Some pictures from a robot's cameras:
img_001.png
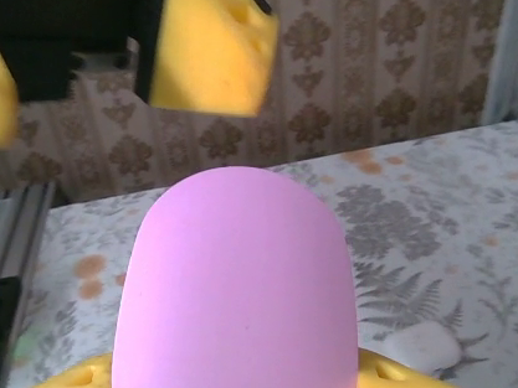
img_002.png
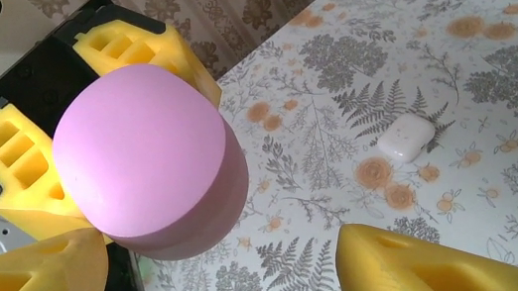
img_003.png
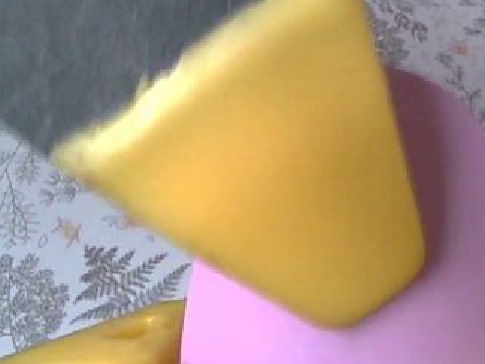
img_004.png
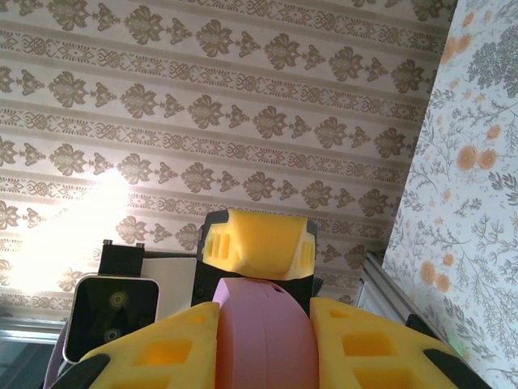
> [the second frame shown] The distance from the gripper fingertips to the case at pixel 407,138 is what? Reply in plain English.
Distance from the fingertips to the case at pixel 407,138: 39.0 cm.
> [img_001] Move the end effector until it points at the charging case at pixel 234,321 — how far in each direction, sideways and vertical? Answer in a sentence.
For a straight-on approach to the charging case at pixel 234,321, shift the end effector 0.0 cm right and 2.2 cm up.
